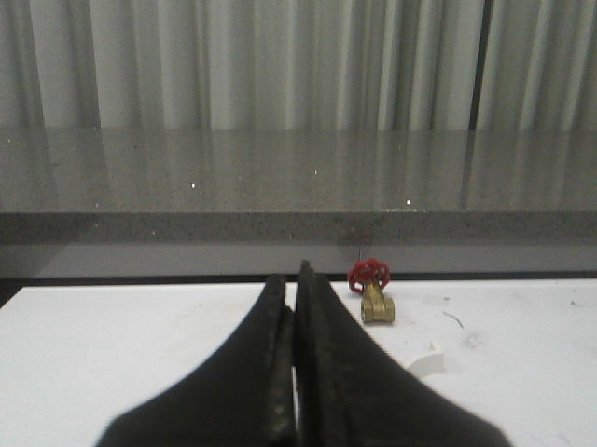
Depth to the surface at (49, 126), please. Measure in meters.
1.148
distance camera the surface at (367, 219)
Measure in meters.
0.572
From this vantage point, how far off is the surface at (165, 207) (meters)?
0.573
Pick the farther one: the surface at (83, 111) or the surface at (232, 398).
surface at (83, 111)
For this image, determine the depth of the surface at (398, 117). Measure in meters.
1.210
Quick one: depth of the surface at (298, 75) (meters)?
1.146
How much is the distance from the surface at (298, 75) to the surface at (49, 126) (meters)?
0.633
